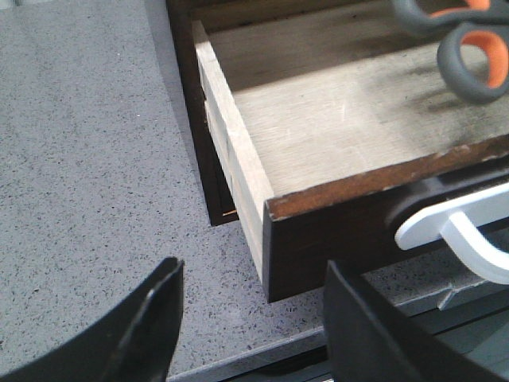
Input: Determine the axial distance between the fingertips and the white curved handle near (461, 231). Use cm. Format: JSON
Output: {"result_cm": 4.2}
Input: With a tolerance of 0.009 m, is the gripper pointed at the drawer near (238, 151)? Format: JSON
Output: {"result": false}
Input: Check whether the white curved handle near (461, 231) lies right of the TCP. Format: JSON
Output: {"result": true}
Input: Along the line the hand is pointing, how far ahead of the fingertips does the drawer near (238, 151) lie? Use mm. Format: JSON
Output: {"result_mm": 74}
